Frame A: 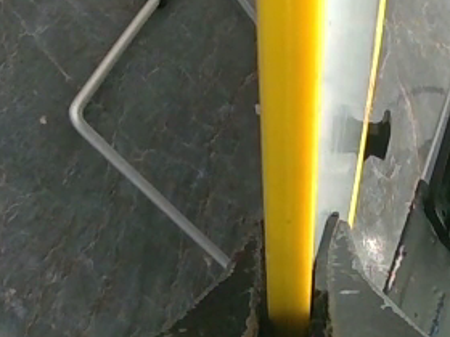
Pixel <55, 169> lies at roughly 0.243 m from the camera.
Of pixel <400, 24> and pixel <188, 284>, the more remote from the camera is pixel <400, 24>.
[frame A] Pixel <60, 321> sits 0.230 m from the camera.
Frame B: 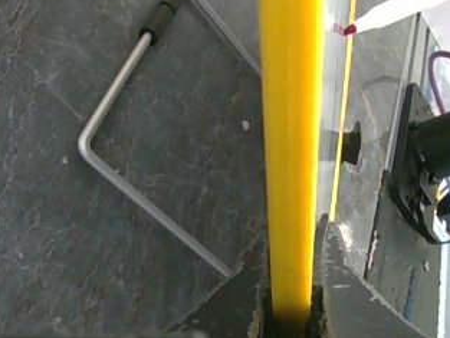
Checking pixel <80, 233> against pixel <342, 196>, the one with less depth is pixel <80, 233>.
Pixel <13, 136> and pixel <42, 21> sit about 0.058 m from each other.
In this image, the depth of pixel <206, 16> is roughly 0.350 m.
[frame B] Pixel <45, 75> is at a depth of 0.246 m.
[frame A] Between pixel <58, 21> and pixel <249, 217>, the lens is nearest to pixel <58, 21>.
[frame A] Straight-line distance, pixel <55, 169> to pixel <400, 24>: 0.394 m.
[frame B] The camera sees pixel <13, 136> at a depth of 0.226 m.
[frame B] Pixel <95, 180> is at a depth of 0.249 m.
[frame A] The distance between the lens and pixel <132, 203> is 0.267 m.
